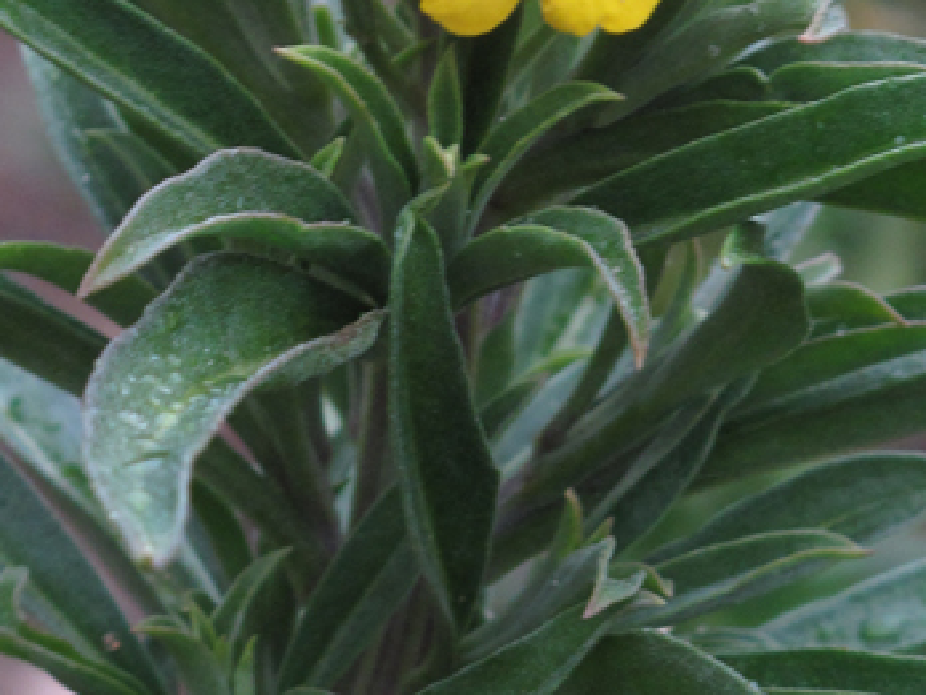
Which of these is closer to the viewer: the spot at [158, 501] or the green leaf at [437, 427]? It's the spot at [158, 501].
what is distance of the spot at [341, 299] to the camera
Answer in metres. It's roughly 0.175 m from the lens.
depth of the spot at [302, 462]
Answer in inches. Close to 7.8 in.
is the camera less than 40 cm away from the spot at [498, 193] Yep
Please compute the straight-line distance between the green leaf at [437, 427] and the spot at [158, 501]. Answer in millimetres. Around 32 mm.
